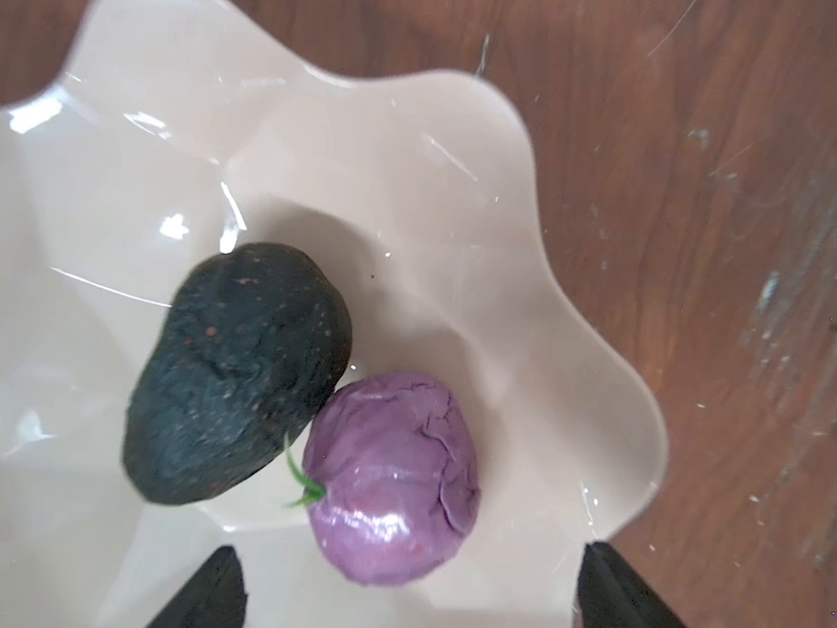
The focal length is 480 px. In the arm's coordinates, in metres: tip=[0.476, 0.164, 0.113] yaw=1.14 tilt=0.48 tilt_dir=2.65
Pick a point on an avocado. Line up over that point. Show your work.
Avocado: pixel (235, 374)
Going straight down, the gripper lands at: (405, 498)
Gap right in the image ~ -0.048 m
Gap up in the image ~ 0.032 m
Image right, in the arm's axes = (cos(yaw), sin(yaw)) = (cos(1.14), sin(1.14)) = (0.418, 0.909)
Image up, in the arm's axes = (-sin(yaw), cos(yaw)) = (-0.909, 0.418)
Move = gap right * image right + gap up * image up = -0.048 * (0.418, 0.909) + 0.032 * (-0.909, 0.418) = (-0.049, -0.030) m
New position = tip + move = (0.476, 0.164) + (-0.049, -0.030) = (0.427, 0.134) m
Length of the move = sqrt((-0.049)**2 + (-0.030)**2) = 0.057 m
Lined up before the move (within 0.02 m)? 0.057 >= 0.02, so no
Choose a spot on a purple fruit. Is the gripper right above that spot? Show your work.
Purple fruit: pixel (392, 477)
Going straight down, the gripper lands at: (405, 498)
Gap right in the image ~ -0.003 m
Gap up in the image ~ 0.005 m
Image right, in the arm's axes = (cos(yaw), sin(yaw)) = (cos(1.14), sin(1.14)) = (0.418, 0.909)
Image up, in the arm's axes = (-sin(yaw), cos(yaw)) = (-0.909, 0.418)
Move = gap right * image right + gap up * image up = -0.003 * (0.418, 0.909) + 0.005 * (-0.909, 0.418) = (-0.006, -0.001) m
New position = tip + move = (0.476, 0.164) + (-0.006, -0.001) = (0.470, 0.163) m
Length of the move = sqrt((-0.006)**2 + (-0.001)**2) = 0.006 m
Lined up (within 0.02 m)? 0.006 < 0.02, so yes
